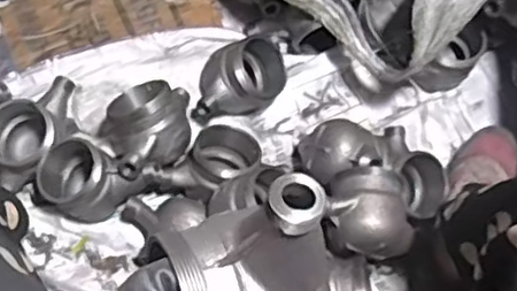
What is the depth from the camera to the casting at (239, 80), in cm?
89.0
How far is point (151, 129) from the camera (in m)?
0.802
